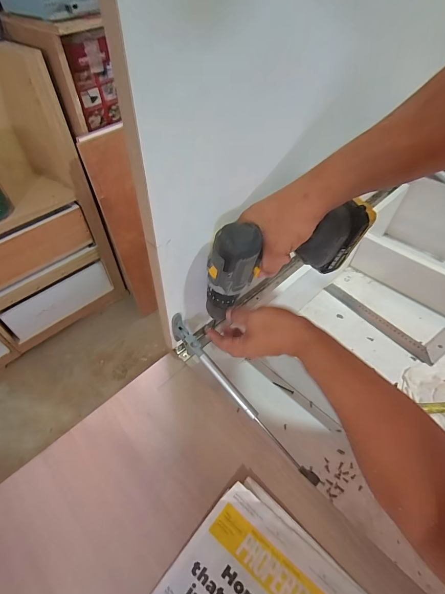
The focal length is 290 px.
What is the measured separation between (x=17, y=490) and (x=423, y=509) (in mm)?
448

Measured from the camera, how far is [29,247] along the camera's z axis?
1146mm

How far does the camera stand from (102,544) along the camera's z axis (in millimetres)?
297

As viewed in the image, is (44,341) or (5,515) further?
(44,341)

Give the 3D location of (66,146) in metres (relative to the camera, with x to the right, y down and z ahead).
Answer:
(-0.551, -0.515, 1.059)

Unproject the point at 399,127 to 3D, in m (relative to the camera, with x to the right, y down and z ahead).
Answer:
(0.152, -0.144, 0.293)

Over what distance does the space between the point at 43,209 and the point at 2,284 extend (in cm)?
34.8

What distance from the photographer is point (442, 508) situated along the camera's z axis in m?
0.243

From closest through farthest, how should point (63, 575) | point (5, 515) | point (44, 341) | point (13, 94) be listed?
point (63, 575) → point (5, 515) → point (13, 94) → point (44, 341)

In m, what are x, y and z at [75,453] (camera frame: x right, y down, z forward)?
(-0.200, 0.214, 0.359)

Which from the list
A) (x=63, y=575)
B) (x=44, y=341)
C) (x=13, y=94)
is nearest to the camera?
(x=63, y=575)

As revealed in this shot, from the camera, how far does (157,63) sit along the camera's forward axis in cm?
38.9

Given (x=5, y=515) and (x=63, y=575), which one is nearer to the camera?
(x=63, y=575)

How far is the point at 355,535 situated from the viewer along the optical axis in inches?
12.82

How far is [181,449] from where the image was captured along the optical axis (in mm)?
375

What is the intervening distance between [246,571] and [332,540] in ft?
0.350

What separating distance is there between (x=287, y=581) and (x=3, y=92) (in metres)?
1.546

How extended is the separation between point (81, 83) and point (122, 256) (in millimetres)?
588

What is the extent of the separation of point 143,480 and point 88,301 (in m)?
1.276

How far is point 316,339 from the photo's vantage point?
1.172 ft

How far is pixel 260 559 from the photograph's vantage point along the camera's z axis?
0.297m

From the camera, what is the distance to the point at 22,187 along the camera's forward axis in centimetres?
109.6
